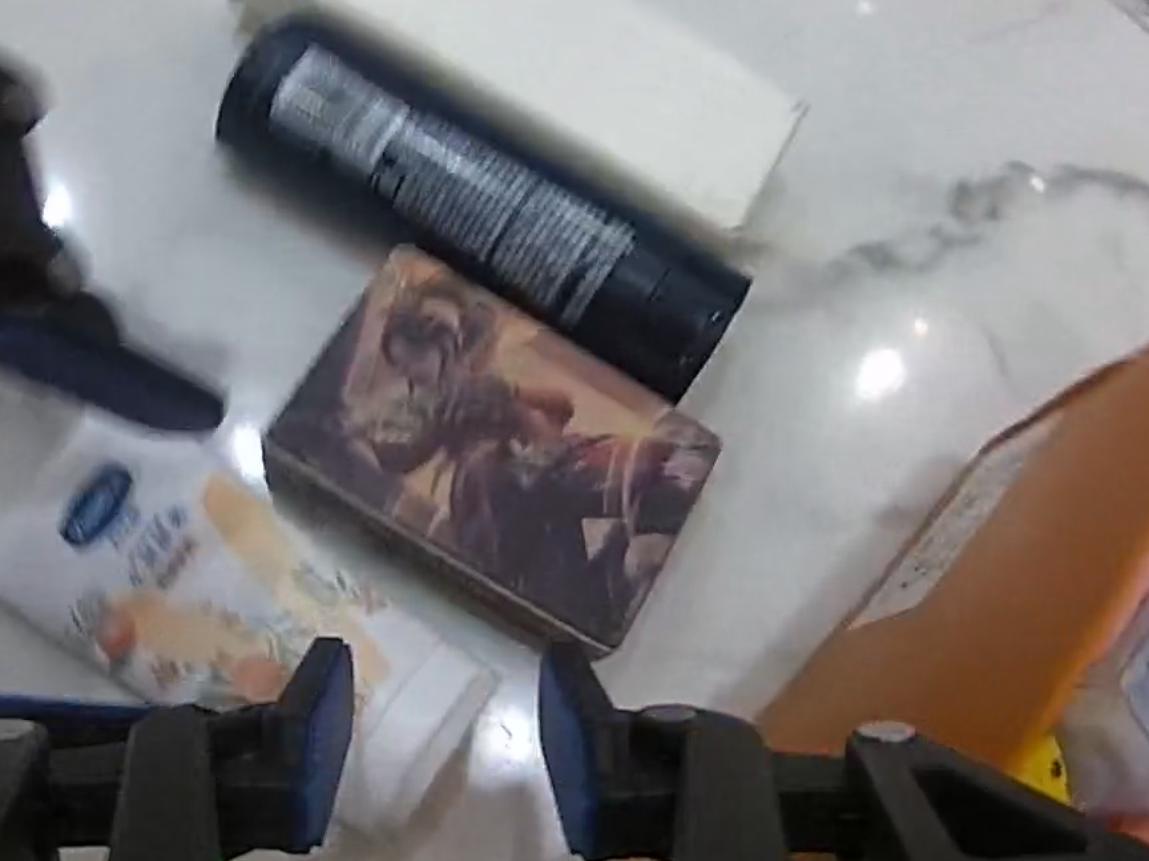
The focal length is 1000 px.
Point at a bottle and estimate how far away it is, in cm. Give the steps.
Position in the image: (317, 108)
Edge pixels: (445, 261), (514, 141)
Size in pixels = sqrt((514 - 445)^2 + (261 - 141)^2) = 138 px
Physical size: about 3.4 cm
Distance = focal length * physical size / size in pixels = 1000 * 3.4 / 138 = 24.6 cm
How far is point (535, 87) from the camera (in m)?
0.243
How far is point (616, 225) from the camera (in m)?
0.228
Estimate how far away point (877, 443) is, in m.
0.257
